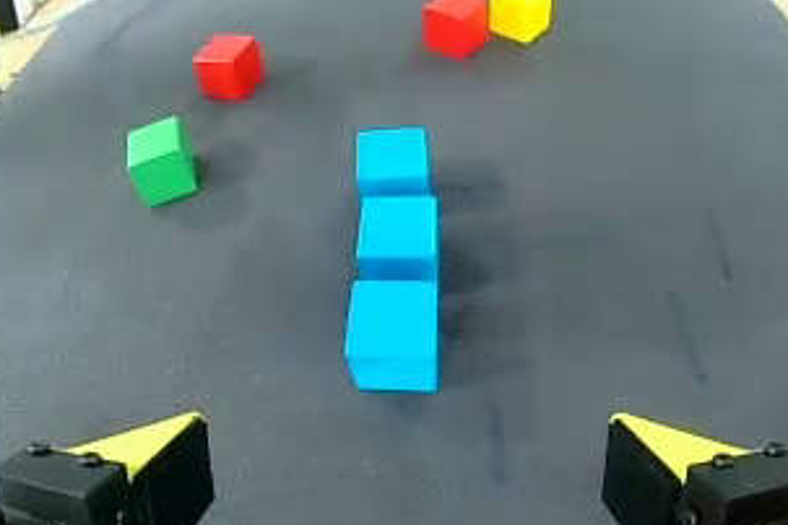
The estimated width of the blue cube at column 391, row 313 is 1.2 inches.
